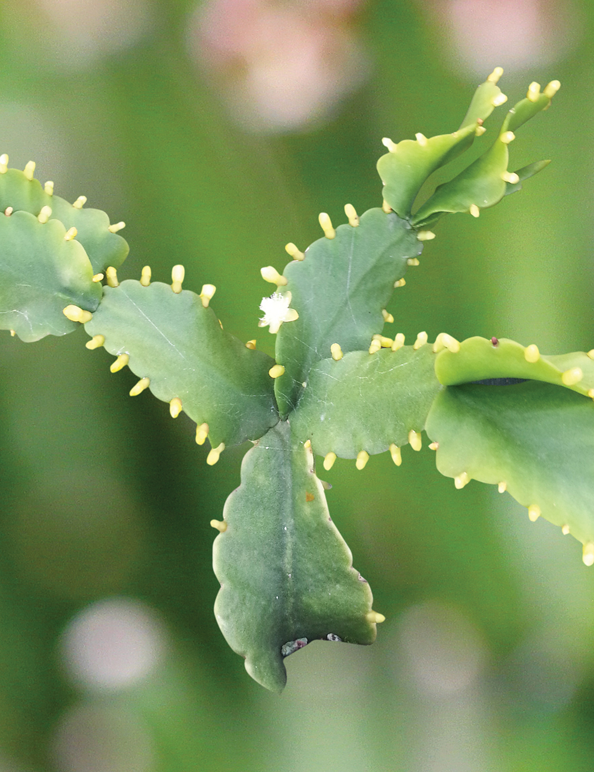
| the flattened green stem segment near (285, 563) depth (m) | 0.26 |
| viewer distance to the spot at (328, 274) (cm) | 26 |
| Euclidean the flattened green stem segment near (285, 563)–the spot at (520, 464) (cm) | 7 |
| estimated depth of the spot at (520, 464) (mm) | 229 |
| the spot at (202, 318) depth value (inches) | 10 |
